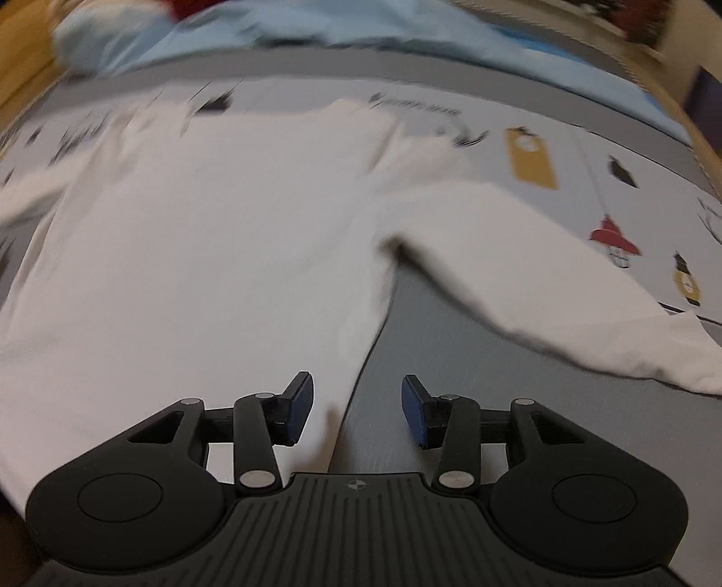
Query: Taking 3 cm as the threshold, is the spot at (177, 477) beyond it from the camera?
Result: Yes
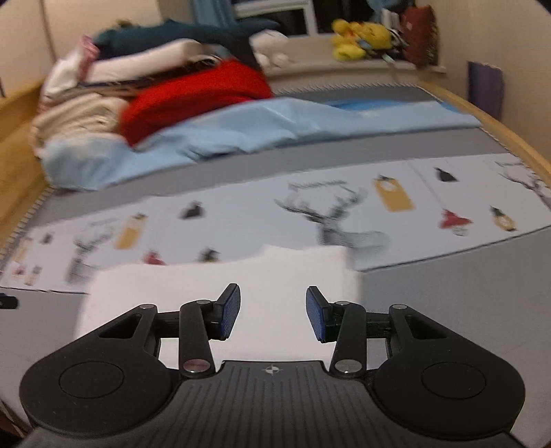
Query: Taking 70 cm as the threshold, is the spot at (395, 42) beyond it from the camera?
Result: Yes
